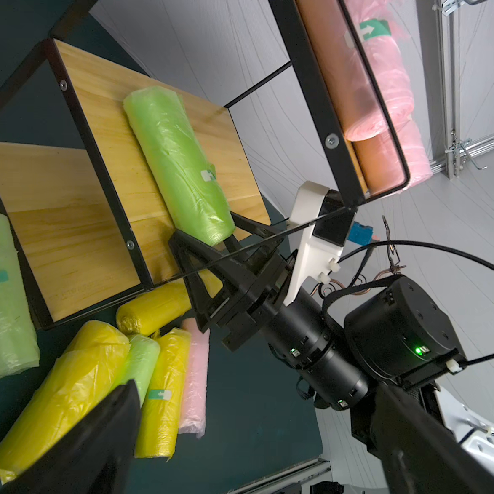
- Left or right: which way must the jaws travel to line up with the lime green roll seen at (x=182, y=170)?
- Left.
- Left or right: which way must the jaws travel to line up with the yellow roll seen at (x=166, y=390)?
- Left.
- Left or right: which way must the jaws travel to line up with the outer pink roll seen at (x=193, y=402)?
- Left.
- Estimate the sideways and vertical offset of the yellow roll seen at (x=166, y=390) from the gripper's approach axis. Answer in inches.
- In the gripper frame, pointing the fingers straight at the yellow roll seen at (x=166, y=390) calls for a shift of 5 inches to the left and 9 inches down.
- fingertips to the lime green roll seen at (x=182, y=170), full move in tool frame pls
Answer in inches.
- 3 inches to the left / 1 inch up / 8 inches forward.
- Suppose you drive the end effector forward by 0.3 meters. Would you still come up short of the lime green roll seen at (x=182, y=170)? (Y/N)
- N.
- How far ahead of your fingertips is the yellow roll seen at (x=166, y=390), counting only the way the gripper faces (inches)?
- 7 inches.
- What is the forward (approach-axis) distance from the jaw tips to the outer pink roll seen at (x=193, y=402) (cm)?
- 19 centimeters.
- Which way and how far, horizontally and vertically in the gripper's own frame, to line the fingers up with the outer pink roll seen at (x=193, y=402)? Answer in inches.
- The in-plane displacement from the gripper axis to the outer pink roll seen at (x=193, y=402) amounts to 3 inches to the left and 11 inches down.
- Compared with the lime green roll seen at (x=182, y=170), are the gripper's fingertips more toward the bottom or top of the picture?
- The gripper's fingertips are nearer the bottom of the picture than the lime green roll seen at (x=182, y=170).
